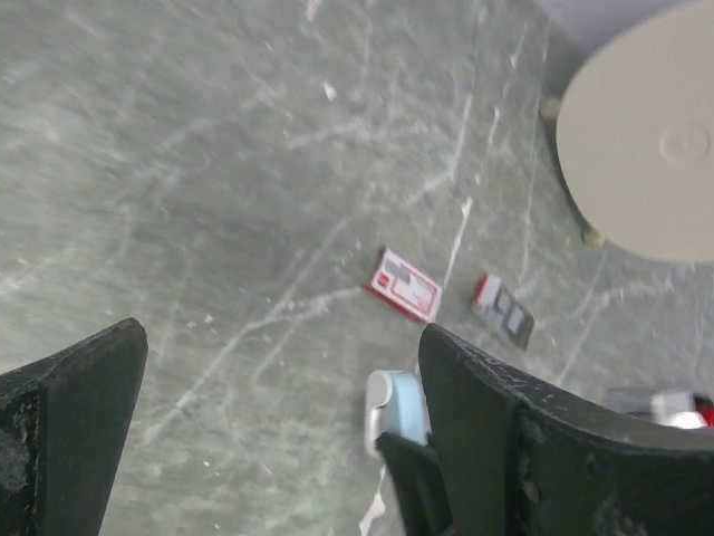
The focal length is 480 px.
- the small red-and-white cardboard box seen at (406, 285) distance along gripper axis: 6.8 inches
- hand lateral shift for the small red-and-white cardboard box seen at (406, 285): 3.8 inches right
